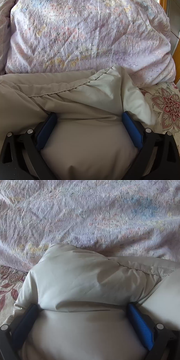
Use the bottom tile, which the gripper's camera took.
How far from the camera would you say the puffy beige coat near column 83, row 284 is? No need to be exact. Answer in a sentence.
By my estimate, the puffy beige coat near column 83, row 284 is 90 millimeters from the camera.

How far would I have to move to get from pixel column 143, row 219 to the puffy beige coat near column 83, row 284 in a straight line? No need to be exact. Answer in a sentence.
Going straight from pixel column 143, row 219 to the puffy beige coat near column 83, row 284 covers 135 millimeters.

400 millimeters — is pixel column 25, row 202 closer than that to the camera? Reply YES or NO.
YES

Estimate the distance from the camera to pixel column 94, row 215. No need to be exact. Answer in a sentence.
The z-distance from the camera to pixel column 94, row 215 is 147 millimeters.

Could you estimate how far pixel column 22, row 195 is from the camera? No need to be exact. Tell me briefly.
Pixel column 22, row 195 is at a depth of 147 millimeters.

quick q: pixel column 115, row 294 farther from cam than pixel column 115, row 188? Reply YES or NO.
NO

